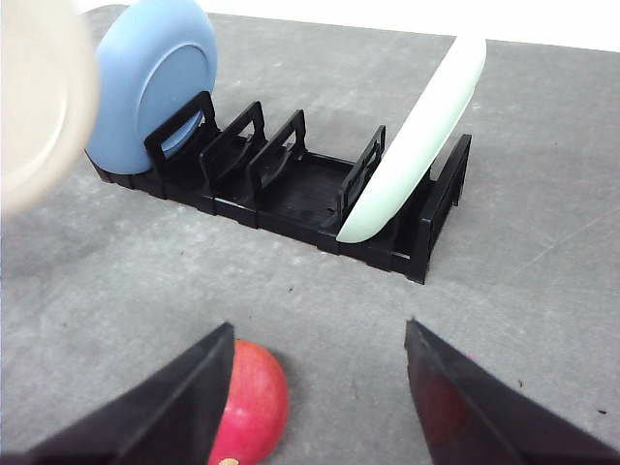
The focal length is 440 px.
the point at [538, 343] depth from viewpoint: 0.334 meters
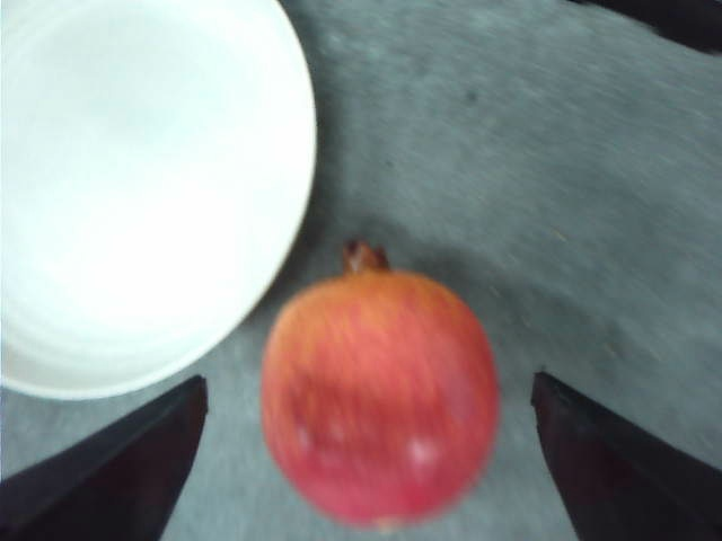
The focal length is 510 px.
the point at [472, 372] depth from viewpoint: 0.144 meters
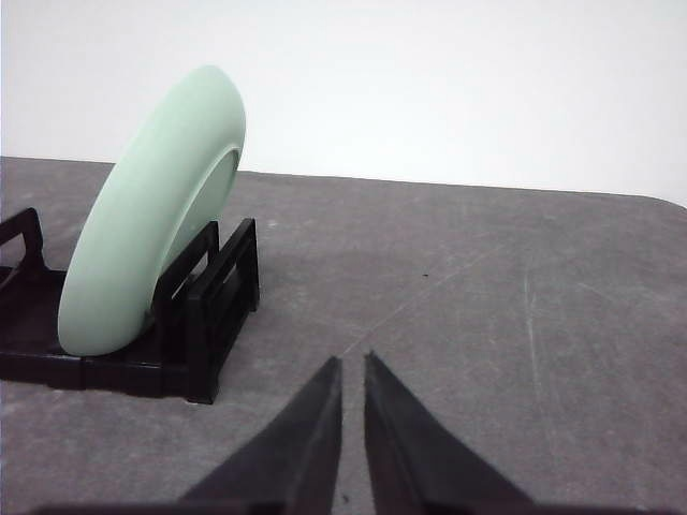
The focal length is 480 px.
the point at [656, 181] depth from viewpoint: 0.706 meters
